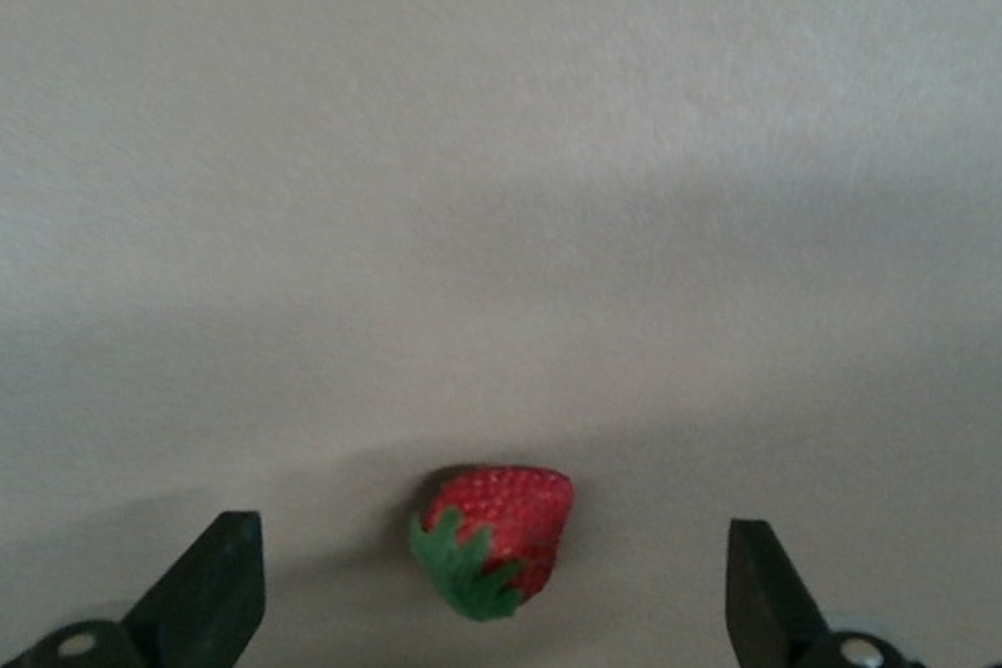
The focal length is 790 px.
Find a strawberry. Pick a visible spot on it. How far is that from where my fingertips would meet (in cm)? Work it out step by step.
Where the fingertips would meet: at (496, 563), depth ≈ 16.4 cm
Strawberry: at (493, 538), depth ≈ 16.9 cm
Ahead = object depth − fingertip depth = 16.9 − 16.4 = 0.5 cm
Right of the fingertips ≈ -0.1 cm
Down from the fingertips ≈ -0.4 cm
Straight-line distance = √(ahead² + right² + down²) = √(0.5² + (-0.1)² + (-0.4)²) = 0.6 cm
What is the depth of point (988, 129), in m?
0.213
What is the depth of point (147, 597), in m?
0.117
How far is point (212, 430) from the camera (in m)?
0.180
